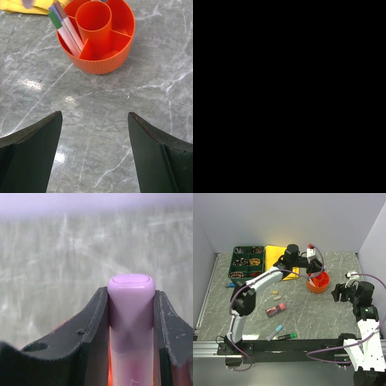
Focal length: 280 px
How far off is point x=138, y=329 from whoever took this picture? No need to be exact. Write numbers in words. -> fourteen centimetres
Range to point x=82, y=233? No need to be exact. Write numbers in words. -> fifty-seven centimetres
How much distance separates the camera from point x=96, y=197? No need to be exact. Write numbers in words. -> fifty-nine centimetres
